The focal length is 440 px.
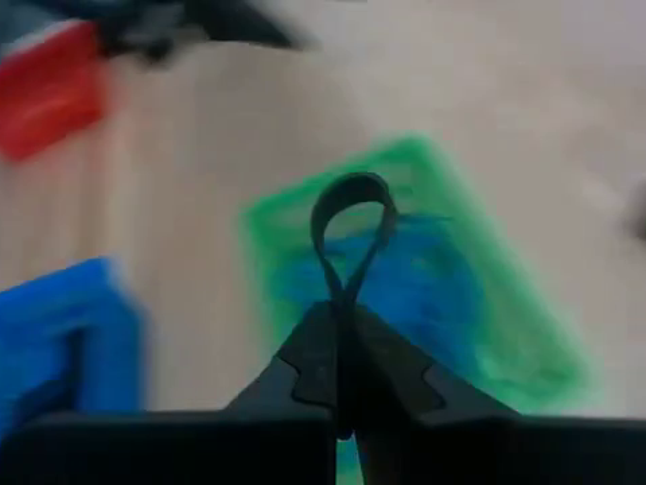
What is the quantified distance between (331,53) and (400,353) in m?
0.37

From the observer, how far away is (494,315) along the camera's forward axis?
22.9 cm

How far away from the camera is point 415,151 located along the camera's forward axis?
0.780 feet

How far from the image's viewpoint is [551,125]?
285mm

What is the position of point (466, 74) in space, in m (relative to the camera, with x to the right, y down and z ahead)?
(0.108, -0.126, 0.331)

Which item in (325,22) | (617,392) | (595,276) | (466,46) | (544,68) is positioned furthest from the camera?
(325,22)

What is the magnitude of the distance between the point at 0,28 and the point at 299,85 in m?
0.47

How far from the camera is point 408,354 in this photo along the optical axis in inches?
2.98

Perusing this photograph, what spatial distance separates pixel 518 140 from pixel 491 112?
3.2 centimetres

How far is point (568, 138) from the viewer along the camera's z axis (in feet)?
0.91

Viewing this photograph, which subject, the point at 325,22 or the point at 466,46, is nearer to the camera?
the point at 466,46

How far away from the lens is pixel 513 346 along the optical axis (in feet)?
0.72

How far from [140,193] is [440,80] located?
0.26m

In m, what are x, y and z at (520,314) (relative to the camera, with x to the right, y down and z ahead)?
(0.101, 0.037, 0.226)

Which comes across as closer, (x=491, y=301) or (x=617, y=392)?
(x=617, y=392)

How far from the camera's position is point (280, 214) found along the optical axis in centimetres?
25.6

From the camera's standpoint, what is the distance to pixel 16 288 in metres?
0.26
